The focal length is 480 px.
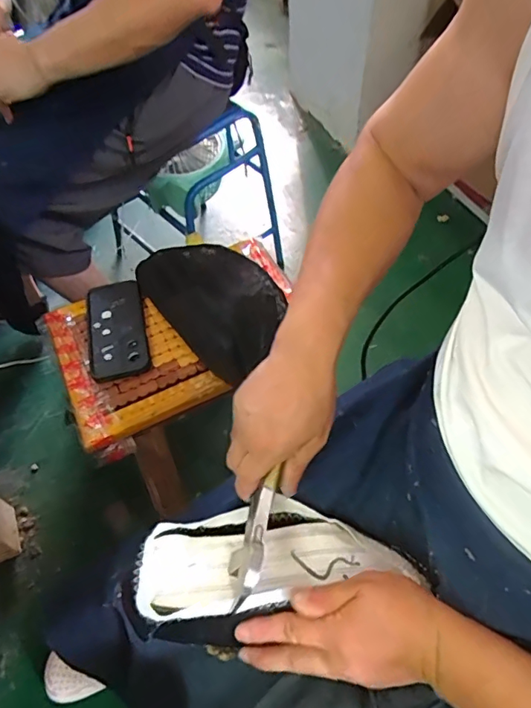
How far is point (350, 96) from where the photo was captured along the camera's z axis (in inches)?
66.18

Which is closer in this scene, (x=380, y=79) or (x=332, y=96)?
(x=380, y=79)

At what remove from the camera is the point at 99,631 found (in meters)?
0.482

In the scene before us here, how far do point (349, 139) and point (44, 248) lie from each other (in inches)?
47.98

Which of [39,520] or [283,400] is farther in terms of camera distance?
[39,520]

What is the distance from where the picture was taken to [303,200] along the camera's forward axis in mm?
1654

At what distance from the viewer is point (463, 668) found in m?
0.323

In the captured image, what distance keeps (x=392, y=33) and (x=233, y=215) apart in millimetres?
654

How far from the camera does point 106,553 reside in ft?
3.174

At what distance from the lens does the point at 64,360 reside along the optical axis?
0.663 meters

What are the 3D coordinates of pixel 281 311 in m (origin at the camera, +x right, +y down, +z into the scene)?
(0.021, -0.056, 0.639)

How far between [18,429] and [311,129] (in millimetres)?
1482

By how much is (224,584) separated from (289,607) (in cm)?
5.4

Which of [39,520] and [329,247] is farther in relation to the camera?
[39,520]

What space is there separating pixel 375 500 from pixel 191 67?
0.766 m

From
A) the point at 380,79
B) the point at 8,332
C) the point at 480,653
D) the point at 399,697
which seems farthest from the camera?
the point at 380,79

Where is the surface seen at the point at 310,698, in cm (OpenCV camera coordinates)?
(3.6, 27.8, 38.9)

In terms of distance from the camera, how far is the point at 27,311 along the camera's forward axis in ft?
3.819

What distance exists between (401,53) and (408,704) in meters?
1.578

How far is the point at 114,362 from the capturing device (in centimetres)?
64.1

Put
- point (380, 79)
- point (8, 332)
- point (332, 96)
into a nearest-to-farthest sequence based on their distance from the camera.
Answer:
point (8, 332) < point (380, 79) < point (332, 96)

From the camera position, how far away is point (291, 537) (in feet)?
1.391

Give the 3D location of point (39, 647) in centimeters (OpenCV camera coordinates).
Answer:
(-41.1, 53.3, 87.4)
